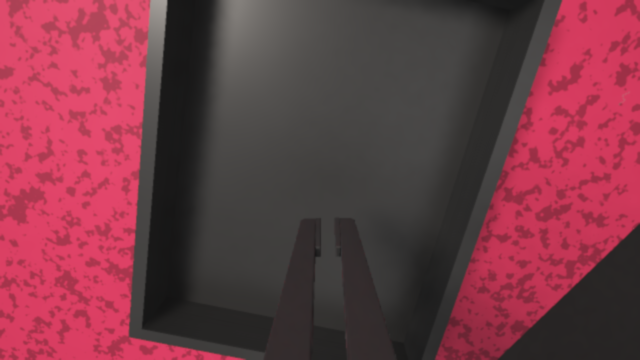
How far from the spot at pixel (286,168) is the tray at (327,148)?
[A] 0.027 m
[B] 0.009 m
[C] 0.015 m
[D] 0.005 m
A
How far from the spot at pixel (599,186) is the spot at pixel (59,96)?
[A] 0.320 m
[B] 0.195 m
A
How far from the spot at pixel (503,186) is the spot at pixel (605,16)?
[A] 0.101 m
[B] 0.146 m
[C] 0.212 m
A
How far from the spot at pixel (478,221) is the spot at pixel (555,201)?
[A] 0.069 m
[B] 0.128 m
A
